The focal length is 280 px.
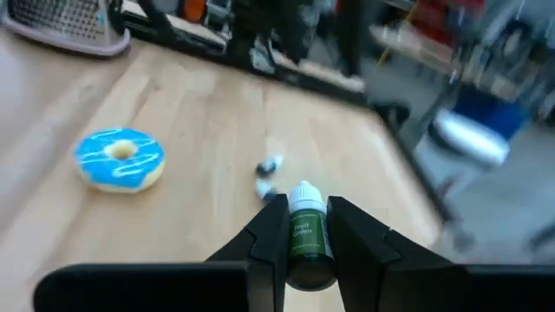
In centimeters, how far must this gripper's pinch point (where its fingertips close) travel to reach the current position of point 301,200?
0.3

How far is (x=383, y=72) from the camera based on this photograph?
3592 mm

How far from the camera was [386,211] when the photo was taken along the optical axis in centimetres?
42.8

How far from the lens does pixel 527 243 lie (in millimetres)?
2070

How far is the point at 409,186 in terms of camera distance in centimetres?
50.8

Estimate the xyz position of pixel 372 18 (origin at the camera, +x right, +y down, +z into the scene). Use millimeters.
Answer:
(63, -94, 189)

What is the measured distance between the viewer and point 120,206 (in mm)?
276

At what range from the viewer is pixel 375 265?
0.062m

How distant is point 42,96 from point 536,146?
213.25 inches

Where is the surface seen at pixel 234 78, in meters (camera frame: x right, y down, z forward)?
(-0.088, -0.159, 0.558)

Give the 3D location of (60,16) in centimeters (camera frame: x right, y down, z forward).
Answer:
(-31.0, -20.1, 39.7)

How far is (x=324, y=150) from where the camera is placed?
19.30 inches

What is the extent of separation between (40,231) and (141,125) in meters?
0.173

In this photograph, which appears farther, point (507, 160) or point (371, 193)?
point (507, 160)

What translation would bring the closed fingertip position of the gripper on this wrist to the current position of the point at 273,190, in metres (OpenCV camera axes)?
(-0.018, 0.020, 0.242)

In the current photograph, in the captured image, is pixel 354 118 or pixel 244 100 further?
pixel 354 118

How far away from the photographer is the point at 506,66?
12.887 ft

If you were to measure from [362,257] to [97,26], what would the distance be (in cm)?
50.3

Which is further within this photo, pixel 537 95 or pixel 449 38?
pixel 537 95

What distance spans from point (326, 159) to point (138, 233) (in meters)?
0.304

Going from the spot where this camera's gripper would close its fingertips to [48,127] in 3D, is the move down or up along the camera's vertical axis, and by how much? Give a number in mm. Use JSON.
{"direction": "up", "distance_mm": 53}

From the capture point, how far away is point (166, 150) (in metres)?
0.353

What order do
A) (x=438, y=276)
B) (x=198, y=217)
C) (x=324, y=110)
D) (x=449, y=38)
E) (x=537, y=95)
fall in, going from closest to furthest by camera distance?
(x=438, y=276) < (x=198, y=217) < (x=324, y=110) < (x=449, y=38) < (x=537, y=95)

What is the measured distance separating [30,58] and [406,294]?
518 mm

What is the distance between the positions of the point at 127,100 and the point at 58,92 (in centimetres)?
7.9

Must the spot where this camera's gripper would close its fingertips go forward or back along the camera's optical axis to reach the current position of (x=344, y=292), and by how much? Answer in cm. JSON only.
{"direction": "back", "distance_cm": 2.6}

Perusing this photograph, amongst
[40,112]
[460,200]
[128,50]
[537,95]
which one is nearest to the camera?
[40,112]
